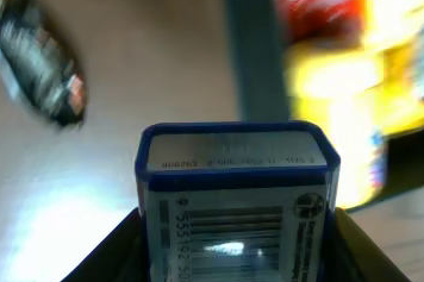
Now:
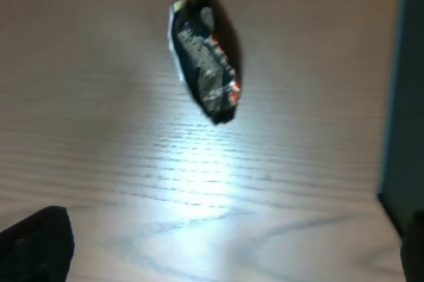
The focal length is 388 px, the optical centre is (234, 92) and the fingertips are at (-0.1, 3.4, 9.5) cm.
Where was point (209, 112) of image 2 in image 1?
[51, 115]
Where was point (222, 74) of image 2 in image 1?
[60, 72]
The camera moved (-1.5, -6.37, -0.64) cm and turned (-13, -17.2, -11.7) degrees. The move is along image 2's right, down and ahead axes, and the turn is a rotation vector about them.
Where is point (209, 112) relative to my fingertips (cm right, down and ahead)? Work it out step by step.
Same point in image 1: (51, 115)
Lens distortion: small
Without the rotation = (51, 115) rotated by (13, 17.2, 11.7) degrees = (184, 4)
Disparity in y = 4 - 112 = -108 px
Pixels from centre = 4 - 92 = -88 px
Depth = (focal length × move down - pixels from centre × move ahead) / disparity = (388 × (-6.37) - (-88) × (-0.64)) / (-108) = (-2471.56 - 56.32) / (-108) = -2527.88 / (-108) = 23.4 cm
Right of the camera = (x - centre x) × depth / focal length = (209 - 234) × 23.4 / 388 = -1.5 cm
Down from the camera = (y - centre y) × depth / focal length = (112 - 92) × 23.4 / 388 = 1.2 cm
Offset = (right, down, depth) - fingertips = (-1.5, 1.2, 23.4) - (-0.1, 3.4, 9.5) = (-1.4, -2.2, 13.9) cm
If I closed now, would that point be between the fingertips? no
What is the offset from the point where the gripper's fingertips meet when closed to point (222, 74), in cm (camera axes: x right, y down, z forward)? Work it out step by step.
Same point in image 1: (60, 72)
Lens distortion: small
Without the rotation = (60, 72) rotated by (13, 17.2, 11.7) degrees = (198, -36)
Disparity in y = -36 - 74 = -110 px
Pixels from centre = -36 - 92 = -128 px
Depth = (focal length × move down - pixels from centre × move ahead) / disparity = (388 × (-6.37) - (-128) × (-0.64)) / (-110) = (-2471.56 - 81.92) / (-110) = -2553.48 / (-110) = 23.2 cm
Right of the camera = (x - centre x) × depth / focal length = (222 - 234) × 23.2 / 388 = -0.7 cm
Down from the camera = (y - centre y) × depth / focal length = (74 - 92) × 23.2 / 388 = -1.1 cm
Offset = (right, down, depth) - fingertips = (-0.7, -1.1, 23.2) - (-0.1, 3.4, 9.5) = (-0.6, -4.5, 13.7) cm
If I closed now, would that point be between the fingertips? no
